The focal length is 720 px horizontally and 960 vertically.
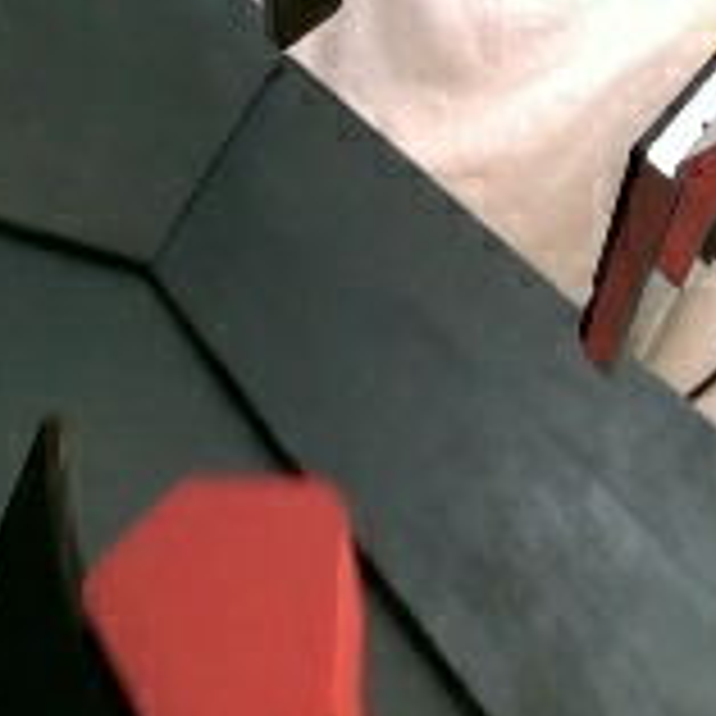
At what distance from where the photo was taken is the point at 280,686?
0.460 ft

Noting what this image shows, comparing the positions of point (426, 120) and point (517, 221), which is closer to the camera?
point (517, 221)

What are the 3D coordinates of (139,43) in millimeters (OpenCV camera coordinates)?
(-155, -168, 504)

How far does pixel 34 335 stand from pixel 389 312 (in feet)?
0.69

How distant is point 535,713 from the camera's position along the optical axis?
339mm

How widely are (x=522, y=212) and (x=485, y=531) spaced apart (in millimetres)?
267

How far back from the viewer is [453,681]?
0.35 meters

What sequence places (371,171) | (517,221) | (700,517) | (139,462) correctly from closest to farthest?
(139,462), (700,517), (371,171), (517,221)

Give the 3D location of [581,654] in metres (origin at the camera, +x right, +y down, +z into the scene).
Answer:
(0.110, 0.109, 0.352)

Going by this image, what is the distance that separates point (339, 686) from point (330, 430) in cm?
28.3

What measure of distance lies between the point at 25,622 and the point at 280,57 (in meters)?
0.53

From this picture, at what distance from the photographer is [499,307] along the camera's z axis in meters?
0.47

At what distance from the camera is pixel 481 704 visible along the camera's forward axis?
34.3 centimetres

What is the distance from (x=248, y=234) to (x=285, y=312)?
6.6cm

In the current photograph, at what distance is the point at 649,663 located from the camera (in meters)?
0.35

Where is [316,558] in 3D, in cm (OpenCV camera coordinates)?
(-0.8, 3.1, 15.2)

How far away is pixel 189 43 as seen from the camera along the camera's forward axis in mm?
545

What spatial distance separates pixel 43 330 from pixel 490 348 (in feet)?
0.85

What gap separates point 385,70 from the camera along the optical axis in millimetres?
691

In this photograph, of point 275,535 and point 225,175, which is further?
point 225,175

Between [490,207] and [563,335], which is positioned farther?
[490,207]

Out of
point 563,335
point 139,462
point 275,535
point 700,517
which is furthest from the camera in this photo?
point 563,335

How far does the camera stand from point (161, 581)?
153mm
